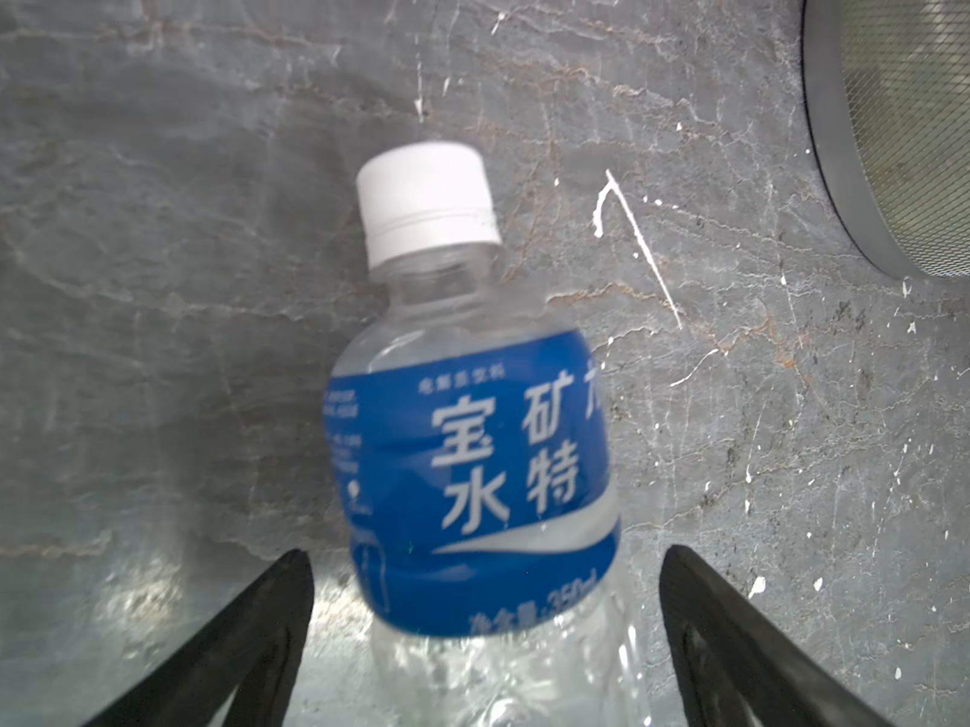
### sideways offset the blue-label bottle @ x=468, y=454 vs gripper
0.3 centimeters left

